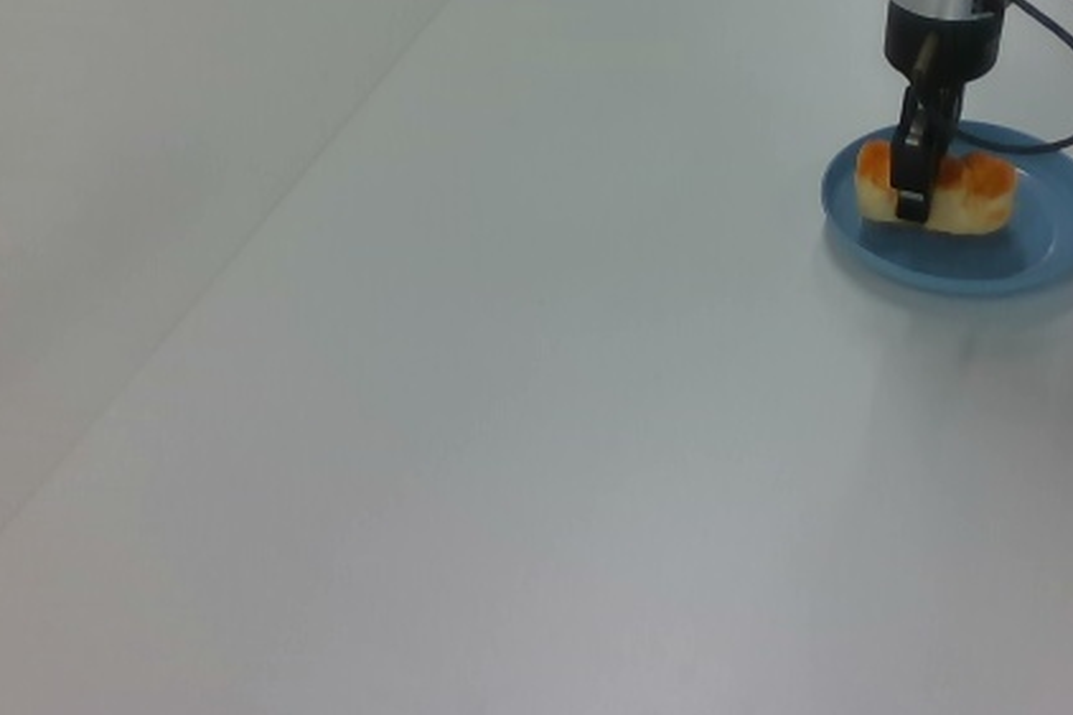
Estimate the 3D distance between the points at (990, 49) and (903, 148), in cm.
8.4
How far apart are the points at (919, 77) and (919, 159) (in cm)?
5.3
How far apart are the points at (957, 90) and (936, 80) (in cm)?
5.7
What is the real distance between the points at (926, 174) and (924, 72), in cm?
6.9
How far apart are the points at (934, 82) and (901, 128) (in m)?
0.056
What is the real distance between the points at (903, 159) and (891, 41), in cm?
7.8
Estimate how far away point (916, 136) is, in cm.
101.6
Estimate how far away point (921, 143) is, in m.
1.011
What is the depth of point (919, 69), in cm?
101.1
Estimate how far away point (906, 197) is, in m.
1.079
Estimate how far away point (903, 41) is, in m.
1.008
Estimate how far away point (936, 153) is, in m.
1.055
